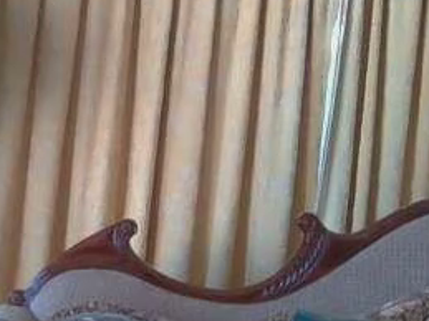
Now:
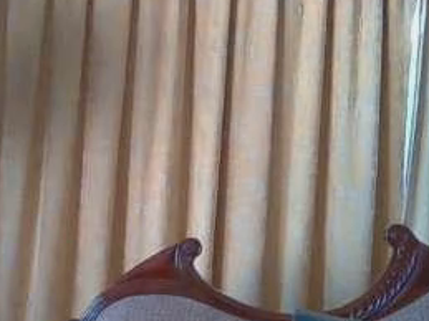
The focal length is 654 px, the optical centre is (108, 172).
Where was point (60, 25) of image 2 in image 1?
[13, 16]
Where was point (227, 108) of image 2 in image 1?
[166, 101]
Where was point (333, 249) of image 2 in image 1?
[255, 232]
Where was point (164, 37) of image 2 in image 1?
[111, 32]
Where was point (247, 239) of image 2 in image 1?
[179, 221]
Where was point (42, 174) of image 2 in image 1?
out of view
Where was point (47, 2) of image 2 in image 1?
out of view
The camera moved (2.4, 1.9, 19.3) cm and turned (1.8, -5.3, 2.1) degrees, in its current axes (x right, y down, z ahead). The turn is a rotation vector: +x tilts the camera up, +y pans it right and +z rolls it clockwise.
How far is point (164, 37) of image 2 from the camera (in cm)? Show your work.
In image 1: (111, 32)
Lens distortion: small
Corrected for the turn = (111, 32) rotated by (-1.8, 5.3, -2.1) degrees = (167, 52)
Disparity in y = 52 − 37 = 15 px
Pixels from centre = 52 − 172 = -120 px
Depth = (focal length × move down − pixels from centre × move ahead) / disparity = (654 × 1.9 − (-120) × 19.3) / 15 = (1242.6 − (-2316)) / 15 = 3558.6 / 15 = 237.2 cm
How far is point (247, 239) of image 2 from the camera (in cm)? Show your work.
In image 1: (179, 221)
Lens distortion: small
Corrected for the turn = (179, 221) rotated by (-1.8, 5.3, -2.1) degrees = (243, 239)
Disparity in x = 243 − 247 = -4 px, too small to triangulate
Estimated depth ≈ 230.2 cm
